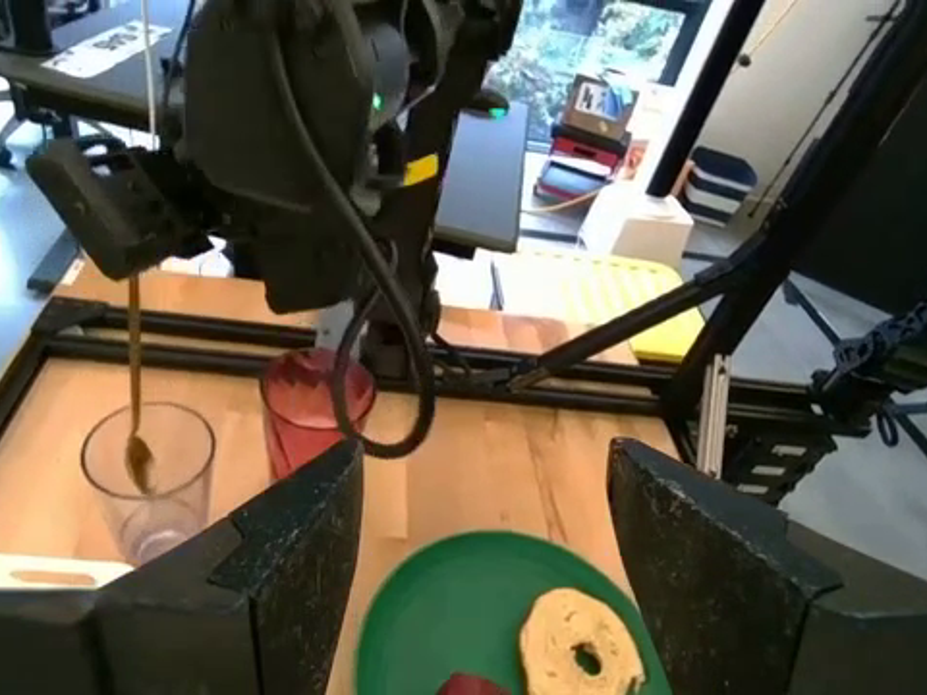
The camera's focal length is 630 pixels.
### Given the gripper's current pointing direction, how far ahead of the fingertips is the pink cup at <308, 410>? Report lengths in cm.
33.7 cm

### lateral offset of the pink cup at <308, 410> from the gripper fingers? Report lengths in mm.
100 mm to the left

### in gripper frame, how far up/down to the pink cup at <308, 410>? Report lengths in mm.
147 mm down

